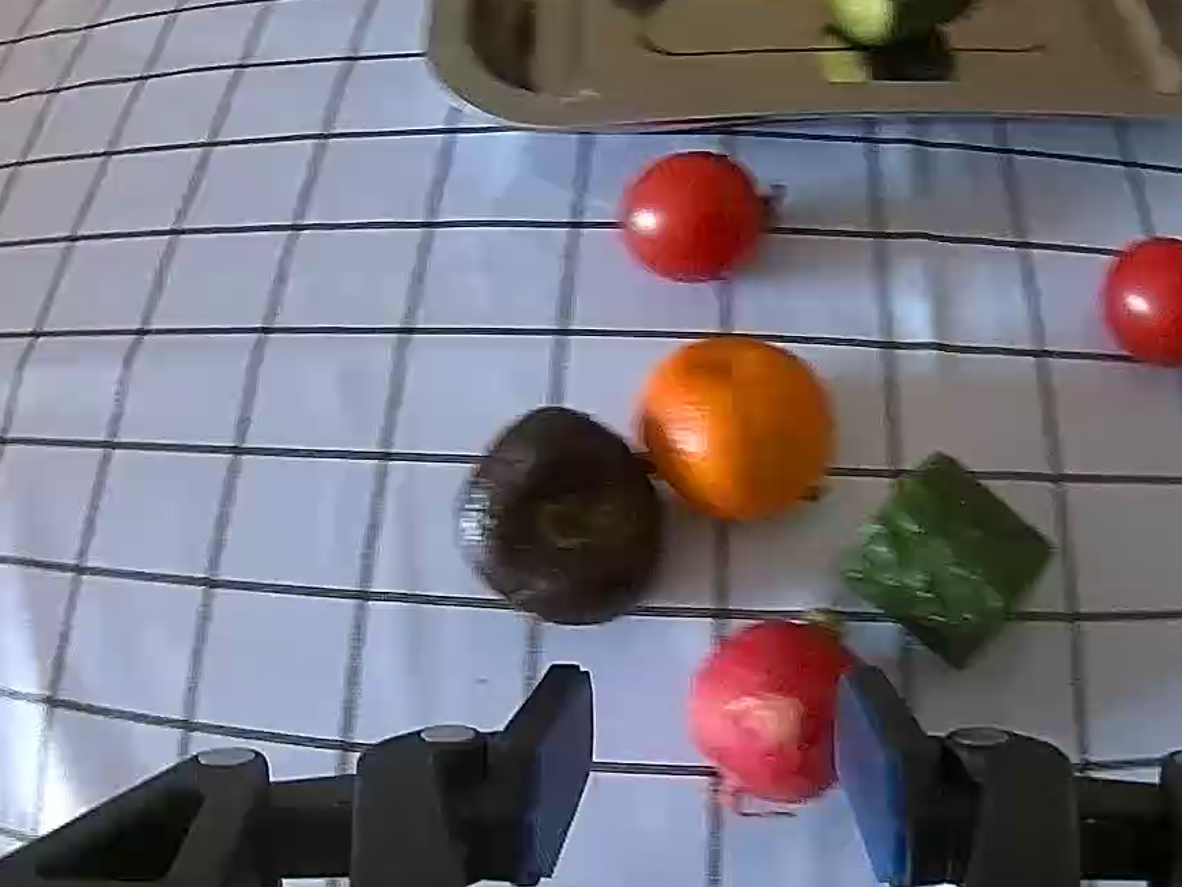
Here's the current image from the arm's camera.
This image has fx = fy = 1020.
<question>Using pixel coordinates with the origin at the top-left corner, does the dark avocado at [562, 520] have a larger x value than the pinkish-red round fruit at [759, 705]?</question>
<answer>No.</answer>
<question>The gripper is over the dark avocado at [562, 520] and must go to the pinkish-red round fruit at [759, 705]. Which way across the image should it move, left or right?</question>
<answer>Right.</answer>
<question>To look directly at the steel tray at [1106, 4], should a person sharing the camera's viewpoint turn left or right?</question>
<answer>Right.</answer>
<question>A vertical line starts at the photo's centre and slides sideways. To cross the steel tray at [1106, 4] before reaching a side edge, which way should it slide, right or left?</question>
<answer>Right.</answer>
